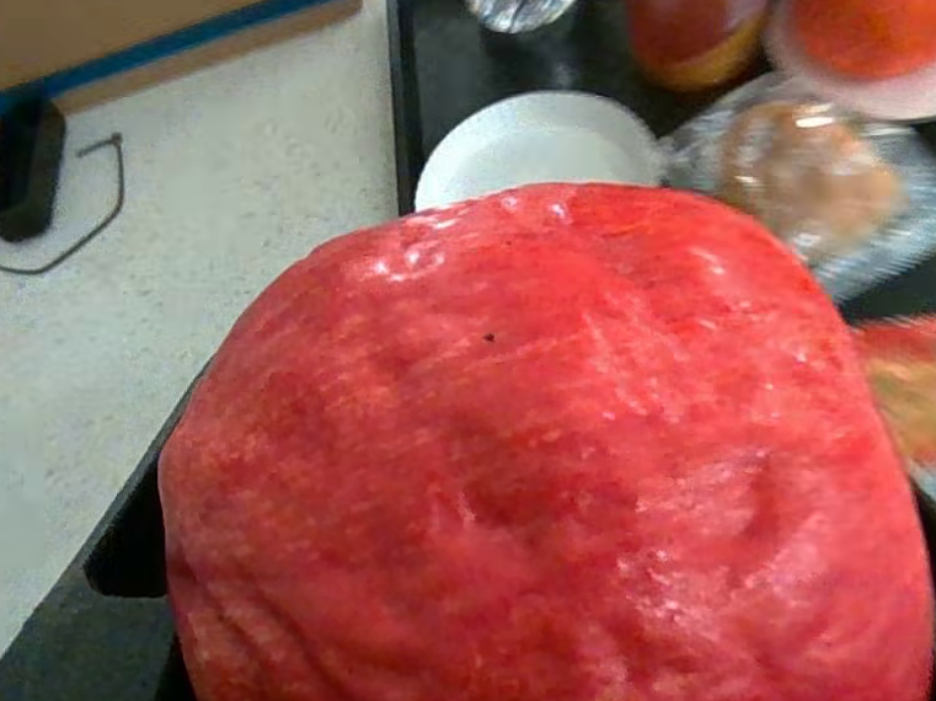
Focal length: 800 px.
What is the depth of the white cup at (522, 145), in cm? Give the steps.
Actual span: about 10.2 cm
Opposite edges: (428, 156), (651, 132)
Span in the image = sqrt((651 - 428)^2 + (156 - 132)^2) = 224 px
Distance from the camera = focal length * actual span / span in the image = 800 * 10.2 / 224 = 36.4 cm
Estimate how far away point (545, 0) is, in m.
0.406
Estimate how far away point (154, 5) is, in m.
0.439
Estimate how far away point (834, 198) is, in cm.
28.5
